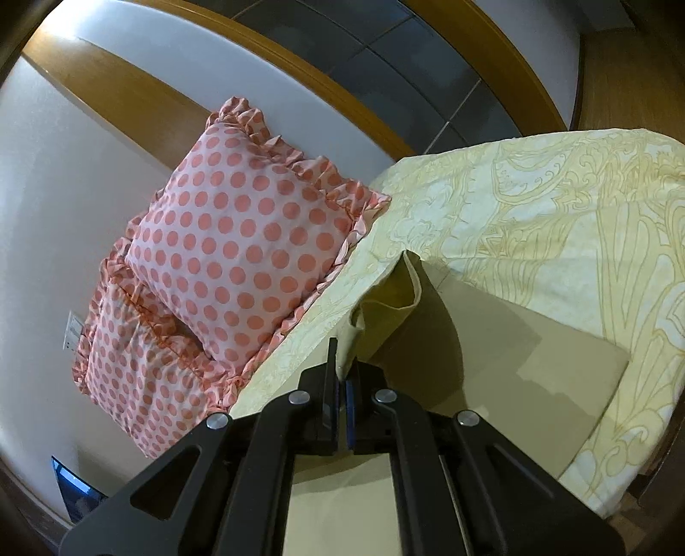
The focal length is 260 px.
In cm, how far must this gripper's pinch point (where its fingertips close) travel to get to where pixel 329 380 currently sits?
3.7

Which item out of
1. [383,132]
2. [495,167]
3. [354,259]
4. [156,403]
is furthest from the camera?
[383,132]

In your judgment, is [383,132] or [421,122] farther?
[421,122]

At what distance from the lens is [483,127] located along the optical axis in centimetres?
103.0

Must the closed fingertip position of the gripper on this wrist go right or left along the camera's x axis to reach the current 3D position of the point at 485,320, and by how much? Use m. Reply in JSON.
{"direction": "right", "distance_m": 0.083}

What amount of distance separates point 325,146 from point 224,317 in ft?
1.456

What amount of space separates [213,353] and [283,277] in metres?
0.222

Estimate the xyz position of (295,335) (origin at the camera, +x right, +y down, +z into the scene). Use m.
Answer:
(-0.066, 0.076, 0.364)

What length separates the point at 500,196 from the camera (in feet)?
0.607

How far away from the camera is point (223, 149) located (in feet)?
1.295

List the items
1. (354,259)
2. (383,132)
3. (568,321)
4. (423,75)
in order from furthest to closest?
(423,75), (383,132), (354,259), (568,321)

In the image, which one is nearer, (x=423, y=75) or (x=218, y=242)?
(x=218, y=242)

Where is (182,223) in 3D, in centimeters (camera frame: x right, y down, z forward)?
(-27.9, -10.0, 39.4)

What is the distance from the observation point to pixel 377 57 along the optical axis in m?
0.838

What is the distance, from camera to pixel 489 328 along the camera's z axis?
0.435 ft

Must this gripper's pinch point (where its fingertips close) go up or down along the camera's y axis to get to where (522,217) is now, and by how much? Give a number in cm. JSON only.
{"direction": "up", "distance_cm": 8.3}

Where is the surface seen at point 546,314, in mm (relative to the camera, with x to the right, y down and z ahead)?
(104, 17, 105)

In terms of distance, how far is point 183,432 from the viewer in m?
0.454

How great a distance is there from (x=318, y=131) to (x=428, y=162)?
0.338 metres

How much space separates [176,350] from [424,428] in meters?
0.590

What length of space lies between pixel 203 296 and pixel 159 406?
1.088ft

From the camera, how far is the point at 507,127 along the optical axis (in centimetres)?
106.0

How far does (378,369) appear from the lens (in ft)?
0.330

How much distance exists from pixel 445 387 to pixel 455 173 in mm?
238

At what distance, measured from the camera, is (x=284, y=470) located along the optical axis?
5.1cm

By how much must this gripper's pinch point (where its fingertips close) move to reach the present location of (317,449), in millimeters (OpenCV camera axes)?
(-8, 13, -63)

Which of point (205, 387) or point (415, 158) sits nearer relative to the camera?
point (415, 158)
